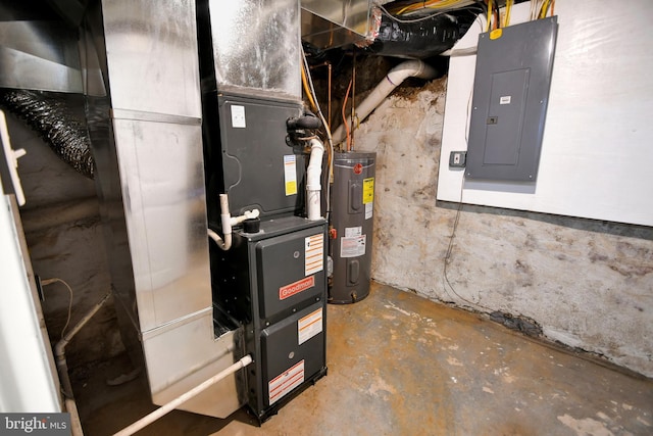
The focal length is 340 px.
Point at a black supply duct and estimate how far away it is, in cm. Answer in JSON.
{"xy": [420, 35], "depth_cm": 202.5}
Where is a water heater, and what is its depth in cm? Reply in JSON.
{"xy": [352, 226], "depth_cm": 240.1}
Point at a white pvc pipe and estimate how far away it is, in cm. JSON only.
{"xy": [386, 90], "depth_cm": 238.7}
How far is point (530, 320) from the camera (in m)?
2.148
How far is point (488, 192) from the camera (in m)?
2.159
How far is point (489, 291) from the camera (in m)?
2.283
